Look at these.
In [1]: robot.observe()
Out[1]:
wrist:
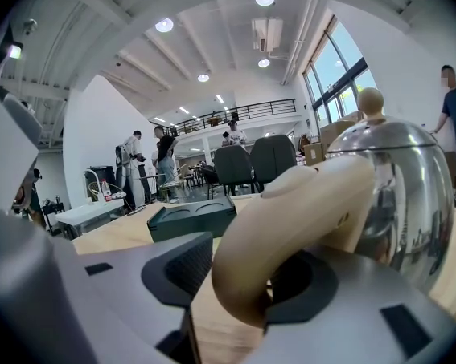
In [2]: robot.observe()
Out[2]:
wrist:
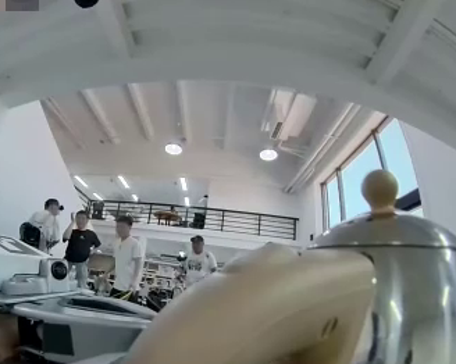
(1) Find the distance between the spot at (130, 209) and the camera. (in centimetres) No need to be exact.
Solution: The spot at (130, 209) sits about 701 cm away.
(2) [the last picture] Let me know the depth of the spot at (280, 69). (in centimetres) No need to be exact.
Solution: That's 160 cm.
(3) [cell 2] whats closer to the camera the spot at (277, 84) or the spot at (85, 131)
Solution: That's the spot at (277, 84).
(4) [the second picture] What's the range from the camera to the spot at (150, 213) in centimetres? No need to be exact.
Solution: I'd say 686 cm.
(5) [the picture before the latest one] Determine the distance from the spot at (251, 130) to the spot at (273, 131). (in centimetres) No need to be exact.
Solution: It's about 131 cm.
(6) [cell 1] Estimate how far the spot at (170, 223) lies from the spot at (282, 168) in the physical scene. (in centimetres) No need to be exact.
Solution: About 103 cm, straight-line.
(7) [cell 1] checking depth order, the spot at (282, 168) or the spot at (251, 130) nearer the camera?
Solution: The spot at (282, 168).
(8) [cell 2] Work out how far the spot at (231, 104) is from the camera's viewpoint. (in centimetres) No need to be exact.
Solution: Looks like 605 cm.
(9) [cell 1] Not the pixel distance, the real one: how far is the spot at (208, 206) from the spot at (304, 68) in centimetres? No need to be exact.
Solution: I get 681 cm.
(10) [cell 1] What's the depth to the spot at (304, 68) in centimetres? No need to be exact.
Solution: I'd say 344 cm.
